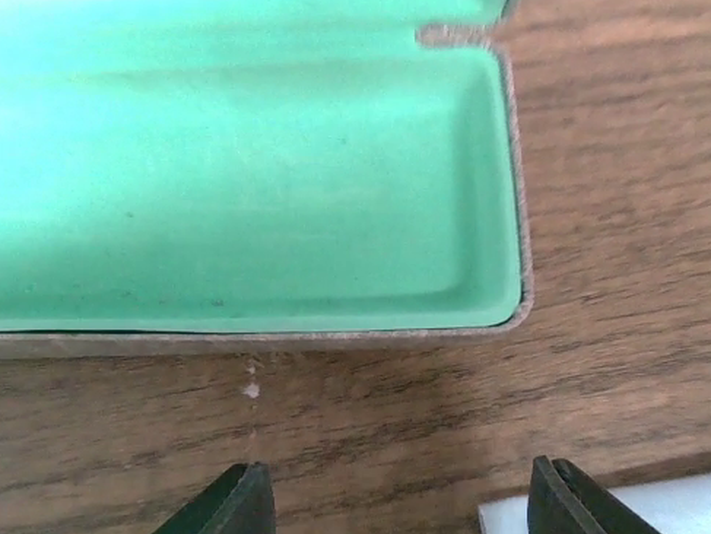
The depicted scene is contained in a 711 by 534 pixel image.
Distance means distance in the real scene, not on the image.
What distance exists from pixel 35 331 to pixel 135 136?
5.3 cm

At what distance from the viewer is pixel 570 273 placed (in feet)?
0.411

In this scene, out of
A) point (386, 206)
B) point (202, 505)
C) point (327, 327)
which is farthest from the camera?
point (386, 206)

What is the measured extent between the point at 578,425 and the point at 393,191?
66mm

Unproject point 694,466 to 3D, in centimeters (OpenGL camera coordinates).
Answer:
(7.0, -4.1, -11.1)

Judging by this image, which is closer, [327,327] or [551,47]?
[327,327]

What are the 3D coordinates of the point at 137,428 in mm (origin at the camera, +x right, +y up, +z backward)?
(-47, -35, -125)

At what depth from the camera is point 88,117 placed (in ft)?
0.479

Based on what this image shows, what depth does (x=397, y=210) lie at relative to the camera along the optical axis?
0.132 meters

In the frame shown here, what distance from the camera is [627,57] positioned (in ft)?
0.457

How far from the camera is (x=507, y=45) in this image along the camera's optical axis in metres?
0.143

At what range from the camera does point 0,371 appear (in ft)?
0.433

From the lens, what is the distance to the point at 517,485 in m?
0.114

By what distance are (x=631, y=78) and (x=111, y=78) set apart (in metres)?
0.128

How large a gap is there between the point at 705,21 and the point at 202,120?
12.9 centimetres

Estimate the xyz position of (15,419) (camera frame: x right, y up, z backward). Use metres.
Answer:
(-0.074, -0.033, -0.128)

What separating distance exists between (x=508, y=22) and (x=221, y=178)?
8.2 centimetres

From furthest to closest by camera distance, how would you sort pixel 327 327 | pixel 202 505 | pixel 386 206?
1. pixel 386 206
2. pixel 327 327
3. pixel 202 505

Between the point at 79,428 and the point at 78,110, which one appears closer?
the point at 79,428

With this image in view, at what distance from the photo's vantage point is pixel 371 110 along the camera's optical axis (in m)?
0.137

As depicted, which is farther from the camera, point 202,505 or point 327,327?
point 327,327

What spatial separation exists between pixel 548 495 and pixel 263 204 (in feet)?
0.285

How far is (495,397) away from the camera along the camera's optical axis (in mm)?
119
